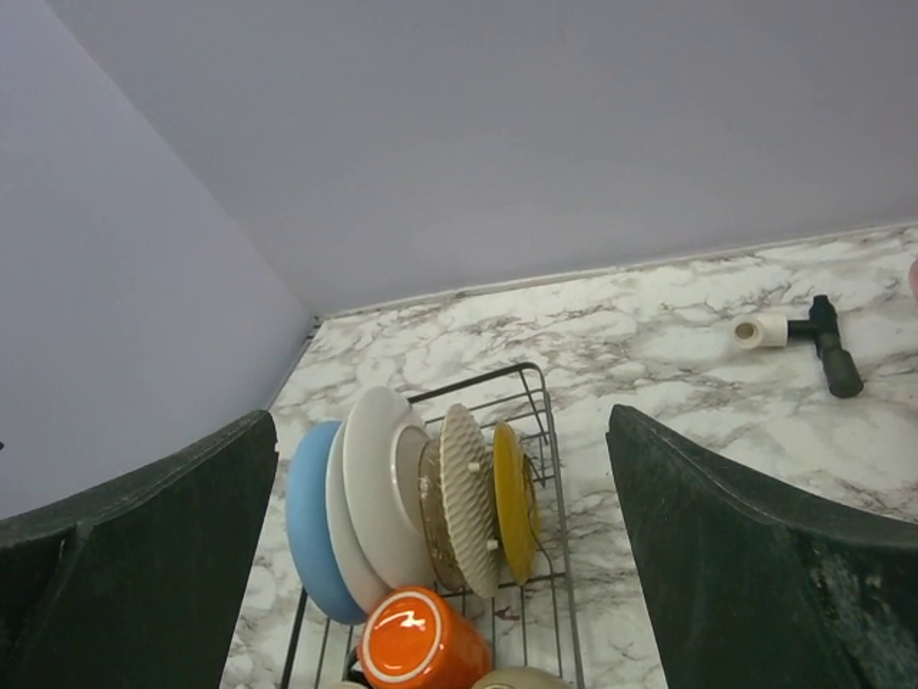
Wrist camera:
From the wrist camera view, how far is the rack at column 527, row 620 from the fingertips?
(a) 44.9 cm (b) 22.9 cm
a
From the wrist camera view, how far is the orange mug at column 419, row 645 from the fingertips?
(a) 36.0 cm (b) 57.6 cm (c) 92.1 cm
a
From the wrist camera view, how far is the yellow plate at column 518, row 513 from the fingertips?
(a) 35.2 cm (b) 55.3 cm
a
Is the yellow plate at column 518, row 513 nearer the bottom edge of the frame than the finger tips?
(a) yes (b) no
a
